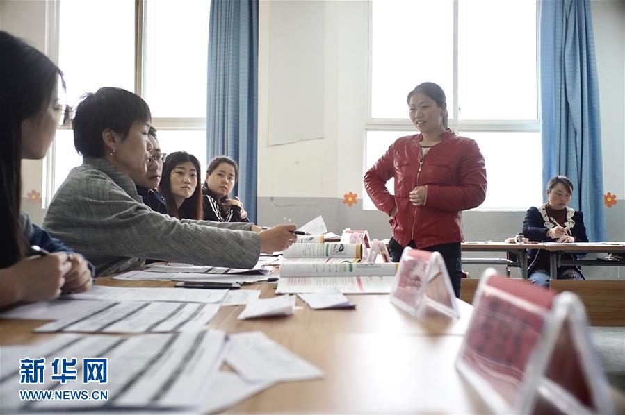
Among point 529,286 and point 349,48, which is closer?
point 529,286

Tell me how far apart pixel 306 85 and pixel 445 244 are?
2180 mm

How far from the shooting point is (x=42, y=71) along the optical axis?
878mm

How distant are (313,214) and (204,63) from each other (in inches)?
69.4

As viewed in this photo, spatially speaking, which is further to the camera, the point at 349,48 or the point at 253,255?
the point at 349,48

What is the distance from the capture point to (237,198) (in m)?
3.49

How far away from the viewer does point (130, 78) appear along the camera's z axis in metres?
4.14

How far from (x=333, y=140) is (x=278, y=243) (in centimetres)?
249

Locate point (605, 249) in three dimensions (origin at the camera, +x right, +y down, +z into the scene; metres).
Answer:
(1.85, 0.27, 2.83)

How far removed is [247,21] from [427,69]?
1.64 metres

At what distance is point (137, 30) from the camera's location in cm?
407

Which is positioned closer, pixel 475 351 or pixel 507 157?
pixel 475 351

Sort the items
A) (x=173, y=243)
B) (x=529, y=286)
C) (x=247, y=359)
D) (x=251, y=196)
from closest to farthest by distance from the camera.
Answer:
(x=529, y=286)
(x=247, y=359)
(x=173, y=243)
(x=251, y=196)

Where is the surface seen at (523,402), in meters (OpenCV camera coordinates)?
(0.17, 0.16, 0.36)

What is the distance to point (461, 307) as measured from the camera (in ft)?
2.78

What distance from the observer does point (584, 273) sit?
12.8 ft

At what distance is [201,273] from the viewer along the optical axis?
1.28m

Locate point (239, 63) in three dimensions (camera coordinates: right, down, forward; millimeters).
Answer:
(-619, -1222, 3801)

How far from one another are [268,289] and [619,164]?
413 cm

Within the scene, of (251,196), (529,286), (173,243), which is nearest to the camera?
(529,286)

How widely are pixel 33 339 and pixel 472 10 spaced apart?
4.37m

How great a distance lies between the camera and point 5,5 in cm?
397

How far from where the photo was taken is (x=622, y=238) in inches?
154
